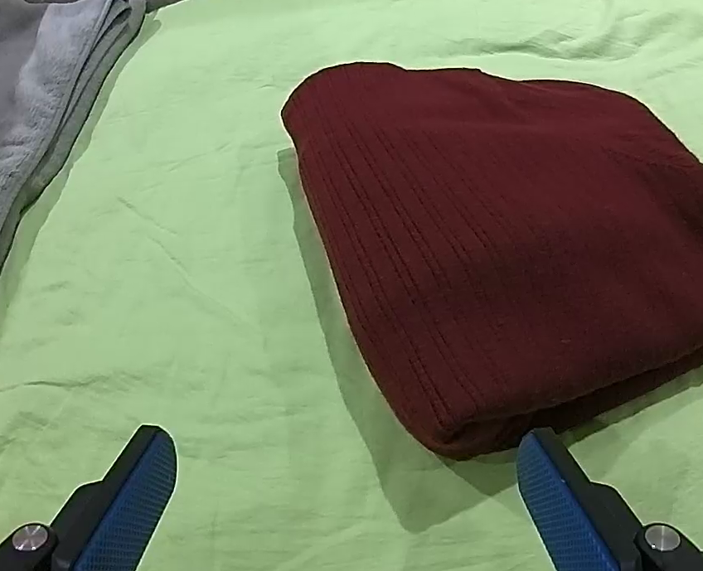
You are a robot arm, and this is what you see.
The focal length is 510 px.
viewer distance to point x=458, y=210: 23.5 centimeters.
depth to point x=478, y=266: 21.4 centimeters.
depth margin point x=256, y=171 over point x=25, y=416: 11.5 centimeters.
